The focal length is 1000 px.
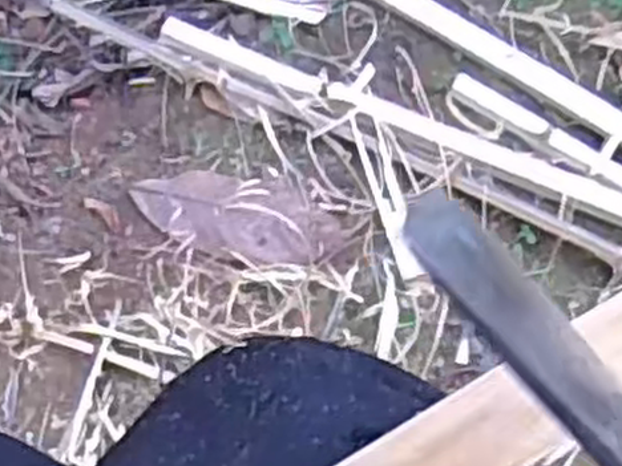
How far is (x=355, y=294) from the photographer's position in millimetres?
815

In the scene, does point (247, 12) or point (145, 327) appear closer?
point (145, 327)

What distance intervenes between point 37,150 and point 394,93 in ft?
1.103

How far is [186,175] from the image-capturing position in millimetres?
863

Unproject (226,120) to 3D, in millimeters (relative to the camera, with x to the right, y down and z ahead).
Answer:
(-77, -104, 916)

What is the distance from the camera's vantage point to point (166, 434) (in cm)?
29.4

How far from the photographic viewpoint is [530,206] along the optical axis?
2.810ft

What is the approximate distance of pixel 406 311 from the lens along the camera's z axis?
0.819 meters

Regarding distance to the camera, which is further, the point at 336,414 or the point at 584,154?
the point at 584,154

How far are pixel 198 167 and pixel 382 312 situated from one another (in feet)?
0.693

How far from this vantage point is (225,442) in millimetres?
285

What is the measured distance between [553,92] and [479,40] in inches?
3.41

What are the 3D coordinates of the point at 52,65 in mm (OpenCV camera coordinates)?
(-255, -165, 979)

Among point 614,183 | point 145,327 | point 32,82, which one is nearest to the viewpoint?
point 145,327

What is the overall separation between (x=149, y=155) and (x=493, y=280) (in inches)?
29.14

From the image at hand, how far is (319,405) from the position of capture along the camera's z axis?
0.959 ft

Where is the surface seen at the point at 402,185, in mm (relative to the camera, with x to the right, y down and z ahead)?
(78, -41, 863)

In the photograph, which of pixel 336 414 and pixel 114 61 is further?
pixel 114 61

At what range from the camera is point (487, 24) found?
3.133 feet

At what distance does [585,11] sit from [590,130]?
0.426 ft

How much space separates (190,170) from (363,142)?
153 millimetres

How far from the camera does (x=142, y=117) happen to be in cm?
93.8

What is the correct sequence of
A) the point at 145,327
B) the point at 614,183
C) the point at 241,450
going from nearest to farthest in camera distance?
the point at 241,450 < the point at 145,327 < the point at 614,183
